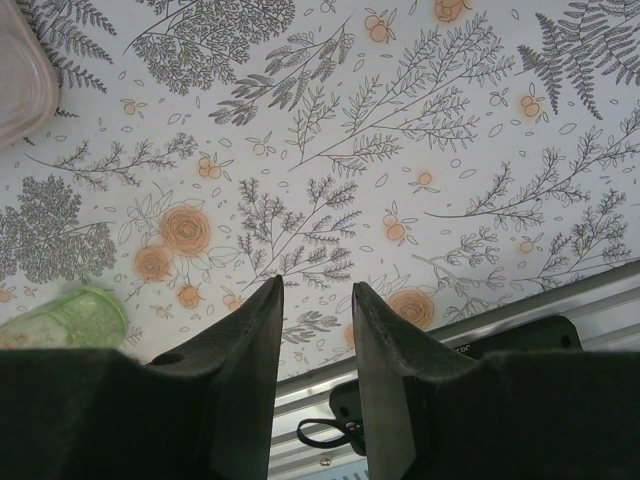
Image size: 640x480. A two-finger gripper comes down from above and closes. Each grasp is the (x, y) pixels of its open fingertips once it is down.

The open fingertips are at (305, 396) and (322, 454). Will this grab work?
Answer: No

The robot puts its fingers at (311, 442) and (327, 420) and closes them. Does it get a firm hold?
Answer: Yes

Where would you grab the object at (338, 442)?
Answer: [[277, 411], [364, 447]]

